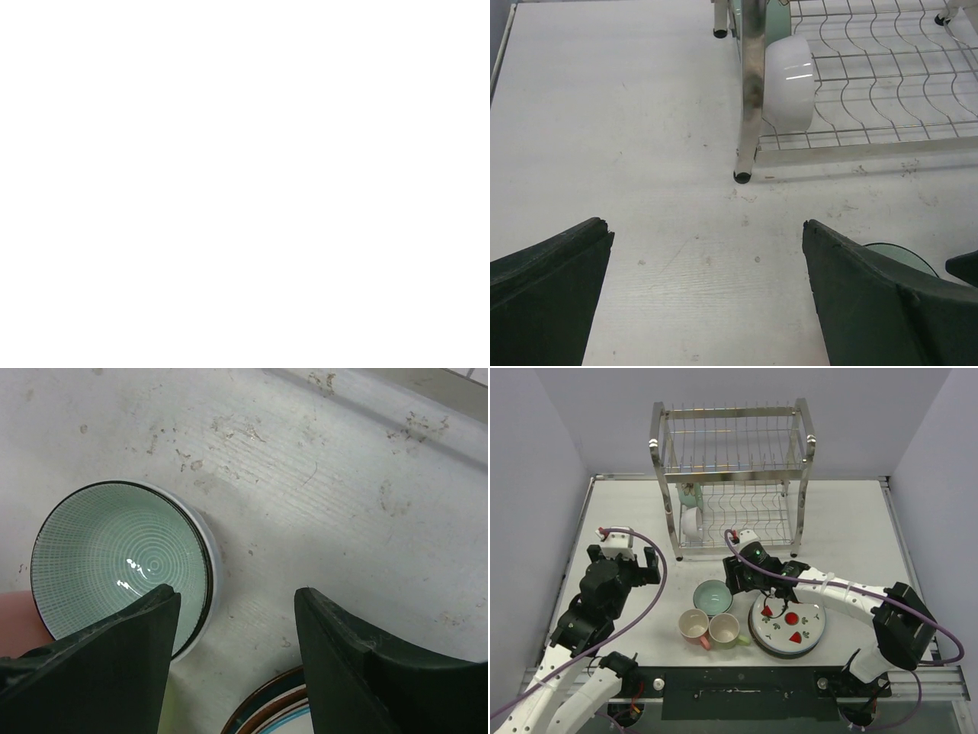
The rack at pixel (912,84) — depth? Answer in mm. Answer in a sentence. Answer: It's about 521 mm away.
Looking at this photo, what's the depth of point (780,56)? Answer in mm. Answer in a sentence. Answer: I'd estimate 349 mm.
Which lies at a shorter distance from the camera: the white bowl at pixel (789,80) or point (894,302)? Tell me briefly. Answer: Point (894,302).
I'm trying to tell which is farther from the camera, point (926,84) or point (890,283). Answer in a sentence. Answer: The more distant is point (926,84).
